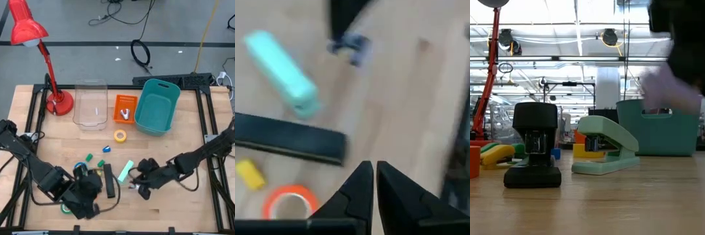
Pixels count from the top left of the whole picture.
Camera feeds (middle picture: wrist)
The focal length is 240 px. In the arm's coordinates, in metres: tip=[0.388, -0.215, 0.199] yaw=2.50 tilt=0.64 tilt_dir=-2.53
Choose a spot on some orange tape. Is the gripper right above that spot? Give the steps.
Orange tape: at (288, 204)
Where the gripper would land: (324, 182)
Gap right in the picture ≈ -0.044 m
Gap up in the picture ≈ -0.027 m
Picture right, in the arm's axes = (cos(yaw), sin(yaw)) = (cos(2.50), sin(2.50)) = (-0.801, 0.598)
Picture up, in the arm's axes = (-sin(yaw), cos(yaw)) = (-0.598, -0.801)
Move = gap right × picture right + gap up × picture up = -0.044 × (-0.801, 0.598) + (-0.027) × (-0.598, -0.801) = (0.051, -0.005) m
Goal = tip + move = (0.388, -0.215) + (0.051, -0.005) = (0.439, -0.220) m
Length of the move = √(0.051² + (-0.005)²) = 0.051 m
Lined up (within 0.02 m)? 0.051 ≥ 0.02, so no
